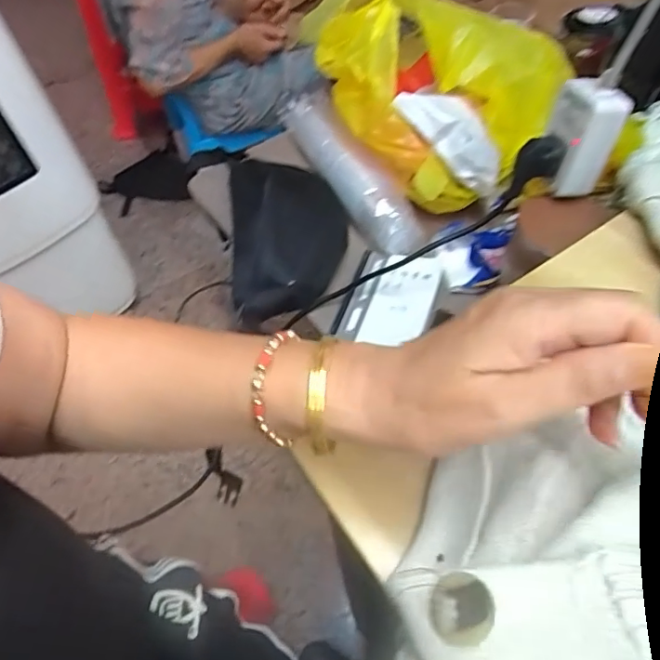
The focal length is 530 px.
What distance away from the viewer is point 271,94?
120.5 cm

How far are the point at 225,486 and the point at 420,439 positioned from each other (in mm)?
524

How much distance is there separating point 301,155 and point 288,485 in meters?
0.63

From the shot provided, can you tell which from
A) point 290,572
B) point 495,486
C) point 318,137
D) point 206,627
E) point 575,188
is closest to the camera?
point 495,486

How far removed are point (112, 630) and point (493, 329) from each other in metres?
0.21

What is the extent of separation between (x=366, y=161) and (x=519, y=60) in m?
0.20

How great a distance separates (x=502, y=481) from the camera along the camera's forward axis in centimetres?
27.9

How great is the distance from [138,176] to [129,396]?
144.8 centimetres

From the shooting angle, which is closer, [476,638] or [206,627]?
[476,638]

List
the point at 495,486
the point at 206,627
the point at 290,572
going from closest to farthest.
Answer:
the point at 495,486 → the point at 206,627 → the point at 290,572

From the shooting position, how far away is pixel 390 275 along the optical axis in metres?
0.62

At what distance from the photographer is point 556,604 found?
20.6 centimetres

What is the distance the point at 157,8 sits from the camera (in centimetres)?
95.6

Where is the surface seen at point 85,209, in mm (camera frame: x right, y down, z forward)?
(-456, -225, 988)

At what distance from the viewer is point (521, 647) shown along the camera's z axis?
0.20m

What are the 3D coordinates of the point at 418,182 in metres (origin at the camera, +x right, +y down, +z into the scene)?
(0.103, -0.171, 0.615)

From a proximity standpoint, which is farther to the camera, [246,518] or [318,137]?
[246,518]

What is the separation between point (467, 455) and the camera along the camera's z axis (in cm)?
29.6

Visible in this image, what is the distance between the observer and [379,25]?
545 mm

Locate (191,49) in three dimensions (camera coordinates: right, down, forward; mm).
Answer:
(-295, -598, 1129)

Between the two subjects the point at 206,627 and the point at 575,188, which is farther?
the point at 575,188

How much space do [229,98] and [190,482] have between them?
0.84 m

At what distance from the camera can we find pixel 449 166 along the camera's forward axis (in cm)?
60.2
